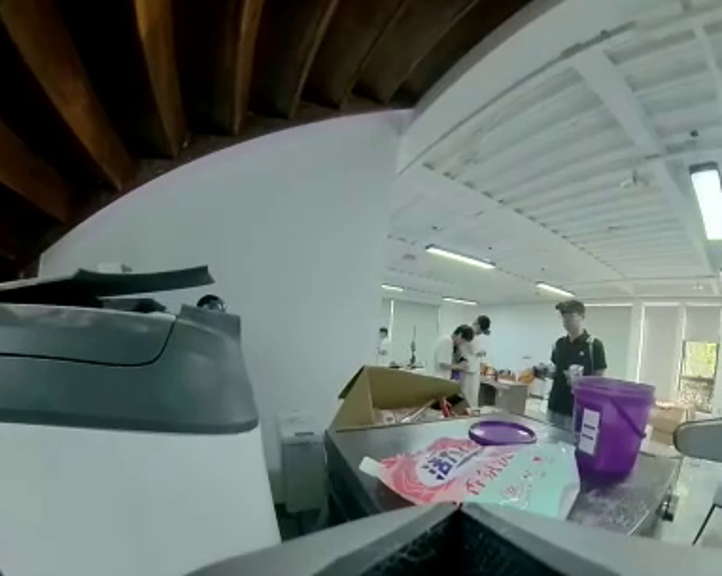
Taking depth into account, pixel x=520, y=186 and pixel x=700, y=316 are 373cm apart.
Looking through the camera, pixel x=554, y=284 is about 431cm away.
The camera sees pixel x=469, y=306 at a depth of 488cm.
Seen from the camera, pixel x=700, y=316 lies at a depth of 237cm.
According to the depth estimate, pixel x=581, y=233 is 281cm from the camera.
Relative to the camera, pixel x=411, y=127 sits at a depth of 173cm.
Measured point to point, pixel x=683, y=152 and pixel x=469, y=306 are 408cm apart.
